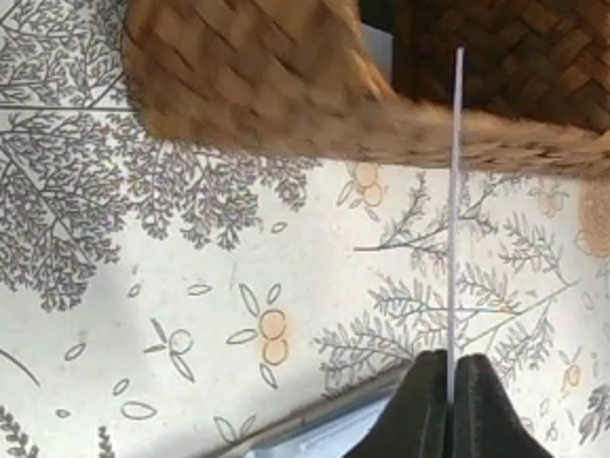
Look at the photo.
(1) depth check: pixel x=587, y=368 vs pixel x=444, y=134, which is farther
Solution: pixel x=587, y=368
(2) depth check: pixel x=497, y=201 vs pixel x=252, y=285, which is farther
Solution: pixel x=497, y=201
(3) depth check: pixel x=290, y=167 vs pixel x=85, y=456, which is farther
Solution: pixel x=290, y=167
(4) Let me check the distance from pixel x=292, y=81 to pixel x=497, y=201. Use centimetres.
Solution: 16.4
